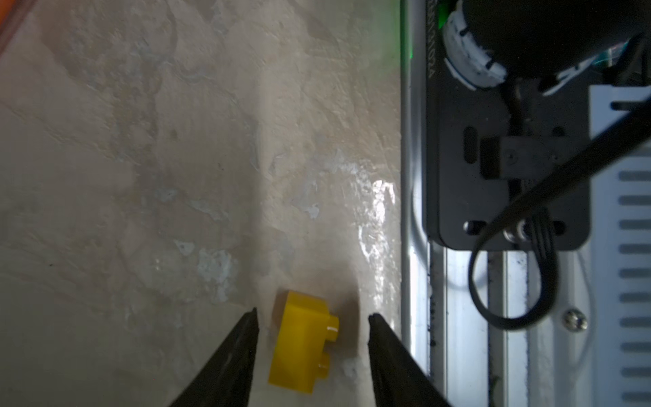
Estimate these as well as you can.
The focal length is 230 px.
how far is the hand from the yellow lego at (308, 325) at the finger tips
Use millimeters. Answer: about 3 millimeters
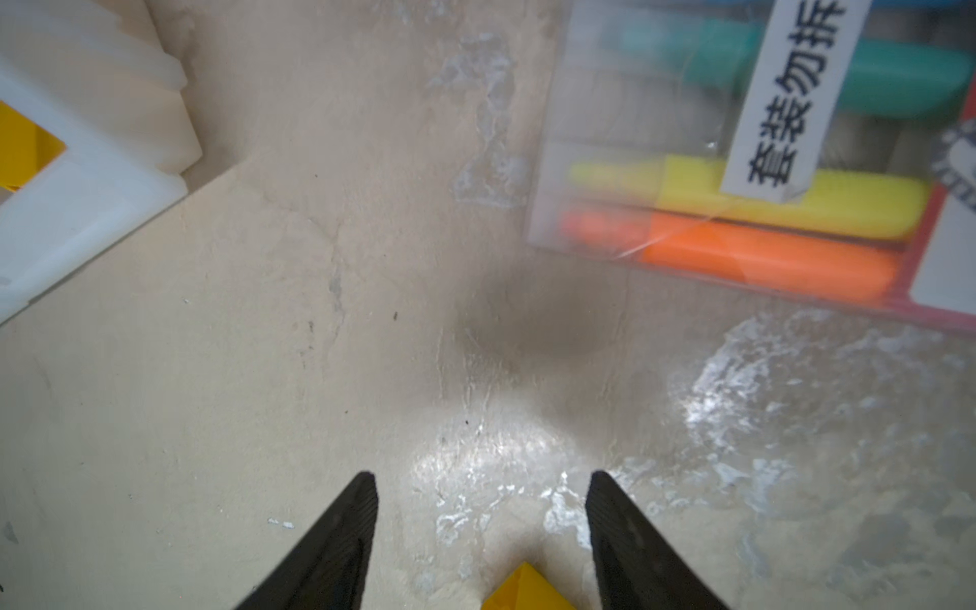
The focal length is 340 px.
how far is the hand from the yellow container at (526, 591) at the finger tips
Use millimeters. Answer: about 68 millimeters
